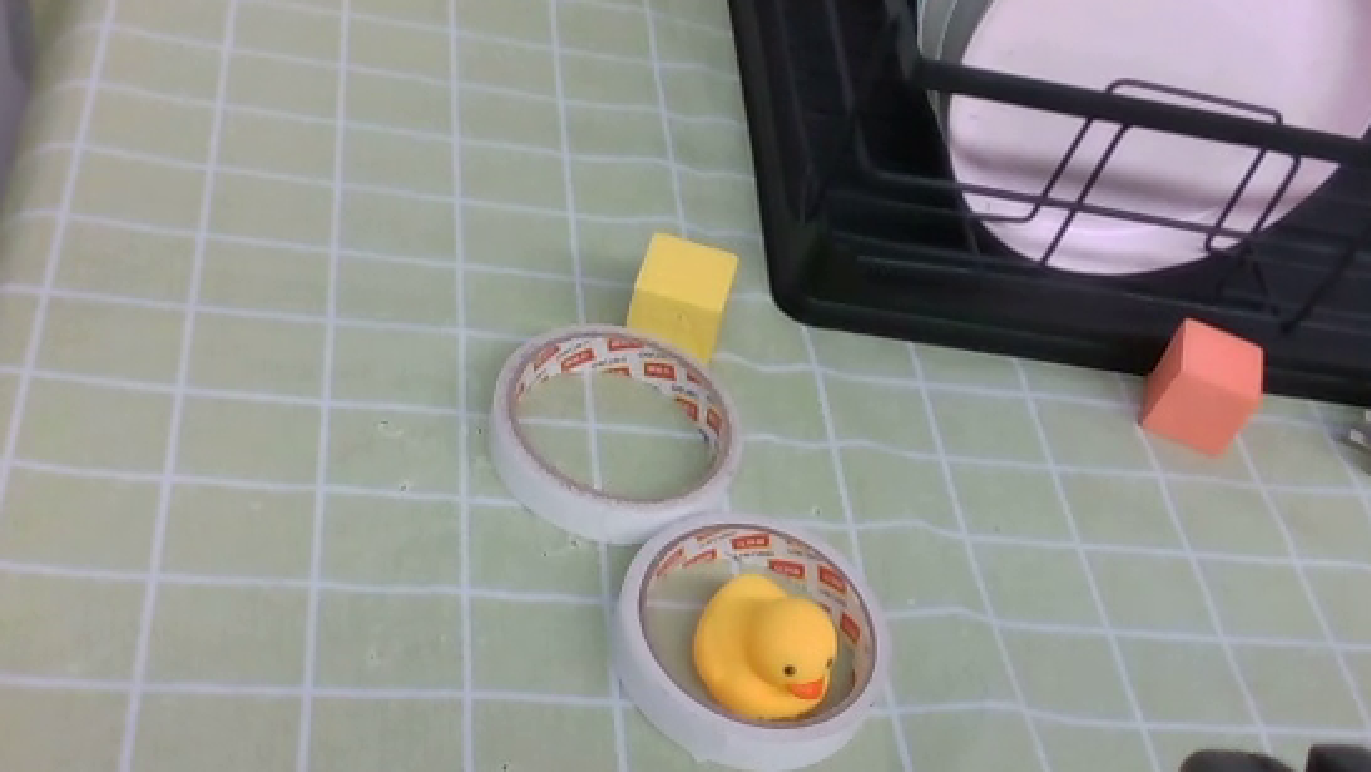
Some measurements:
object width the rubber duck (inches): 1.9
distance from camera to the rubber duck (inches): 19.1
